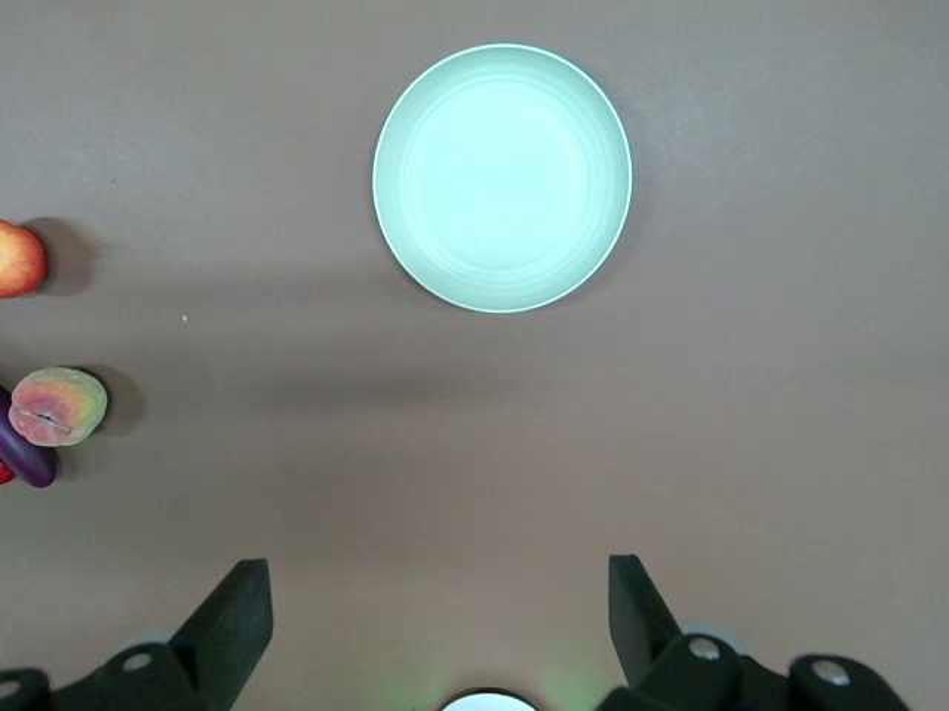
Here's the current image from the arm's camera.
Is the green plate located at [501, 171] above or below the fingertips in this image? above
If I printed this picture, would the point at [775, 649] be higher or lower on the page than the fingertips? lower
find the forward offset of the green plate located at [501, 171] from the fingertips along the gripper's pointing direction 14.7 inches
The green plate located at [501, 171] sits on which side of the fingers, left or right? right
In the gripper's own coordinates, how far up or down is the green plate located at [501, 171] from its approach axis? up 7.3 inches
